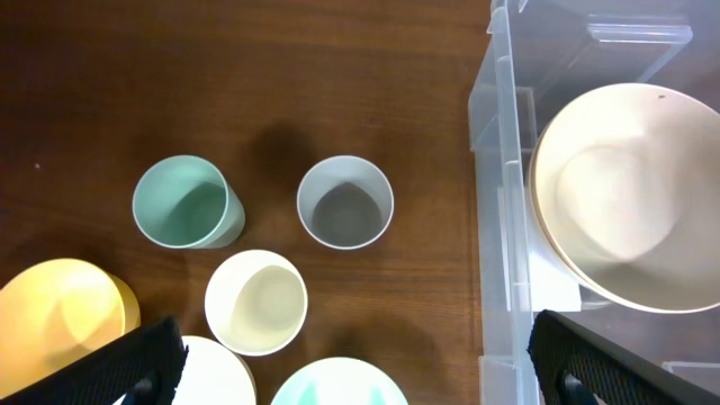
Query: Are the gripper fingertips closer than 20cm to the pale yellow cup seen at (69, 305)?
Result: no
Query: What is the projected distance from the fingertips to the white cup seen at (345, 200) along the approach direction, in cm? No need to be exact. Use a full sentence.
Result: To be level with the white cup seen at (345, 200), the gripper must still advance 27cm.
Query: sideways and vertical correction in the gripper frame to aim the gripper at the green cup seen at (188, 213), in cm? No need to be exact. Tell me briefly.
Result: You'd move 17cm left and 10cm down.
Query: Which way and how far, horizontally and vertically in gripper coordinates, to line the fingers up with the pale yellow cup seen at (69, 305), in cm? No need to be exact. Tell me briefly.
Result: Shift 28cm left and 17cm down.
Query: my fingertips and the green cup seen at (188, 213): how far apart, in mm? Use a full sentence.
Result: The separation between the fingertips and the green cup seen at (188, 213) measures 318mm.
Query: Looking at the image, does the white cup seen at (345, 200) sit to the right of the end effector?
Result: no
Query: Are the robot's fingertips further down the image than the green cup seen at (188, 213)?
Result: Yes.
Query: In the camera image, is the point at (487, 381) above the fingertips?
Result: No.
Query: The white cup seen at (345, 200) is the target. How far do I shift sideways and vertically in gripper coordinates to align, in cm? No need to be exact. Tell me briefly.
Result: Move the gripper 2cm left and 9cm down.
